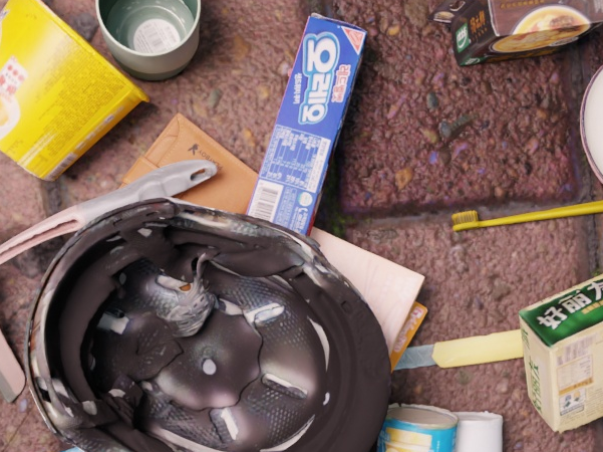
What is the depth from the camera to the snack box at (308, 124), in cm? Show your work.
Edges: (341, 21), (278, 224)
Actual size parallel to the image plane ≈ 18.5 cm
Apparent size = √((341 − 278)² + (224 − 21)²) = 213 px
Focal length ≈ 920 px
Depth = focal length × actual size / apparent size = 920 × 18.5 / 213 = 79.9 cm
